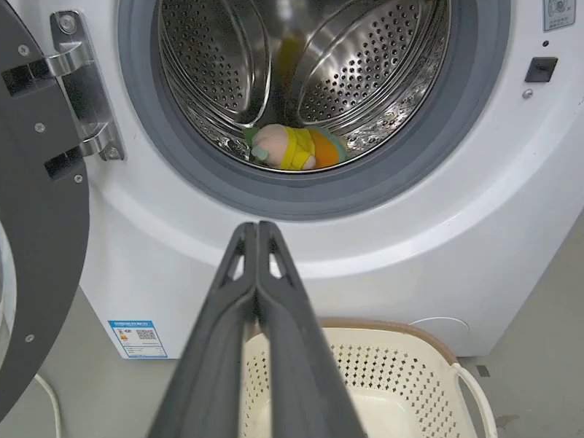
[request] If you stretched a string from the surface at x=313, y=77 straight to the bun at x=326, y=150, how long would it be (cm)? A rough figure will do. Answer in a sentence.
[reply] The Euclidean distance from the surface at x=313, y=77 to the bun at x=326, y=150 measures 20 cm.
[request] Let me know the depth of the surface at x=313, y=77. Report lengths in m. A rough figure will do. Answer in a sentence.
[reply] The estimated depth of the surface at x=313, y=77 from the camera is 0.70 m.
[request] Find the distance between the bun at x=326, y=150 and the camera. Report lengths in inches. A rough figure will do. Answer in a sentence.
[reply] The bun at x=326, y=150 is at a depth of 23 in.
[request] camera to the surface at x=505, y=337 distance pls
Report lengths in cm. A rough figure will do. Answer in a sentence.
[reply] The range from the camera to the surface at x=505, y=337 is 66 cm.
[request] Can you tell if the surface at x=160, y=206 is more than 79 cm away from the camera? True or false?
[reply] False.
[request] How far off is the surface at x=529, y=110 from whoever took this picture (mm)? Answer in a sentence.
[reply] Looking through the camera, the surface at x=529, y=110 is about 347 mm away.
